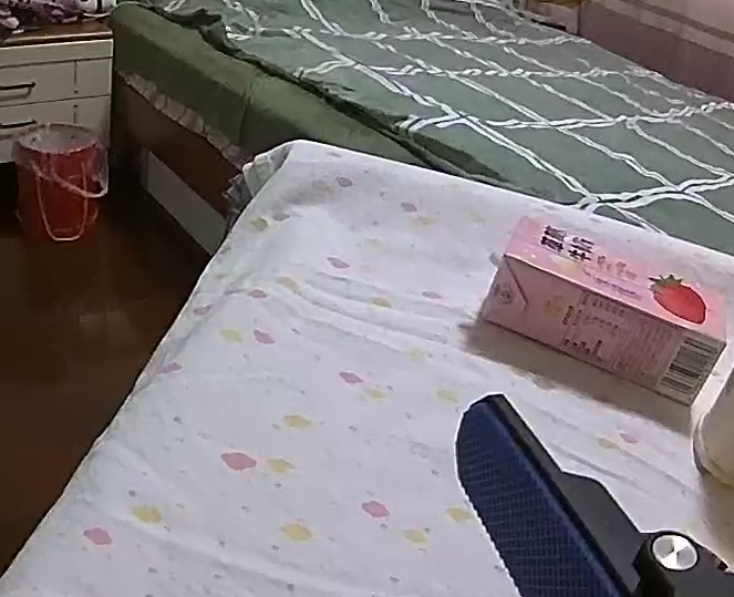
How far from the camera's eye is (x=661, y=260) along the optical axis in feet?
1.30

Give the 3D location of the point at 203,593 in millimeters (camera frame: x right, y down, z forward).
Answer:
(-43, 88, 184)

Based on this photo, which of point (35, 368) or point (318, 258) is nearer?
point (318, 258)

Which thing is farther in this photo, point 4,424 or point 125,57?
point 125,57

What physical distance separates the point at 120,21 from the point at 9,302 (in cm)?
90.0

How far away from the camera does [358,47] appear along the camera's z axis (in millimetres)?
1646

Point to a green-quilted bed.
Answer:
(512, 90)

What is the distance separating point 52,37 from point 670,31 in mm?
2754

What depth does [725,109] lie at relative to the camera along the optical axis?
203.8cm

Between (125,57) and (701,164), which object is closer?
(701,164)

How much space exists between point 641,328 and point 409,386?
11.7cm

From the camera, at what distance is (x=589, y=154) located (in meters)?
1.23

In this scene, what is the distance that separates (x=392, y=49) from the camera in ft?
5.62

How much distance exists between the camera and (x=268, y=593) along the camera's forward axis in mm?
190

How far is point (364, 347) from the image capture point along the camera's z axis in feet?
0.99

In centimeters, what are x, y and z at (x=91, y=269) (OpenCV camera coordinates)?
(-68.8, -6.7, 161.0)

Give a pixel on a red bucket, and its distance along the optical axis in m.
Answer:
[59, 183], 1.586 m

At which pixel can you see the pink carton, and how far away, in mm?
(601, 318), 313 mm

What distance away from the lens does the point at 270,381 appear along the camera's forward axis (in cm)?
26.9

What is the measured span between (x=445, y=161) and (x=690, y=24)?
97.34 inches
